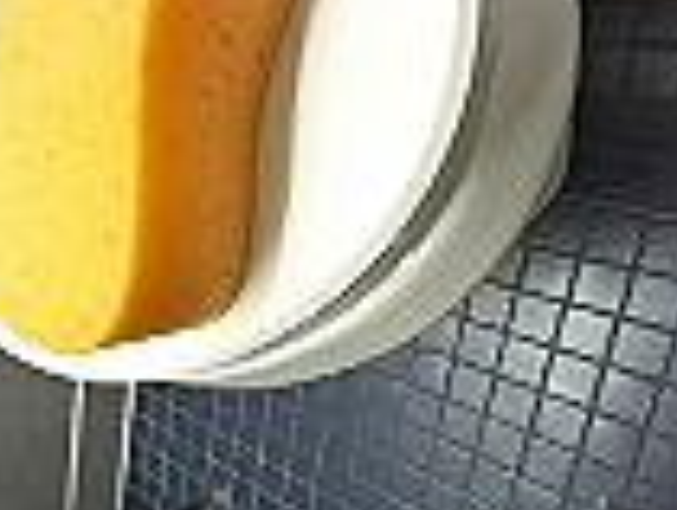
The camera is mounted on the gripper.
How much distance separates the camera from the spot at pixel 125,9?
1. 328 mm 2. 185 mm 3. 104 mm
2.
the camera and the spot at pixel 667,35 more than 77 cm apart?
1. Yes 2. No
2.
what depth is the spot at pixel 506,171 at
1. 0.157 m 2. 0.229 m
2.
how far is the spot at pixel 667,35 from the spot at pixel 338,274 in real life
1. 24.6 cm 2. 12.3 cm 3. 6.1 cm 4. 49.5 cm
4.
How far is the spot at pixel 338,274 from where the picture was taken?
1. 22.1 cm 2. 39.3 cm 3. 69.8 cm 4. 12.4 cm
1.
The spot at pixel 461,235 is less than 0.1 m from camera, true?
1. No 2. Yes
1.
